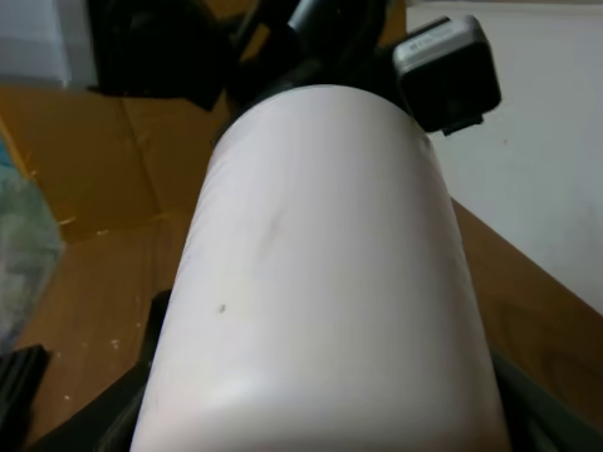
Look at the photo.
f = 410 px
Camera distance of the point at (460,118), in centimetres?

20.1 centimetres.

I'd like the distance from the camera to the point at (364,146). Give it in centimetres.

8.1 centimetres.

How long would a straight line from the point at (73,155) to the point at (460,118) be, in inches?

33.0 inches.

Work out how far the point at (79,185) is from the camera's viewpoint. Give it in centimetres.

87.0 centimetres.

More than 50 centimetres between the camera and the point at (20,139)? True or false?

True.

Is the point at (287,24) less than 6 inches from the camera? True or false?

False.

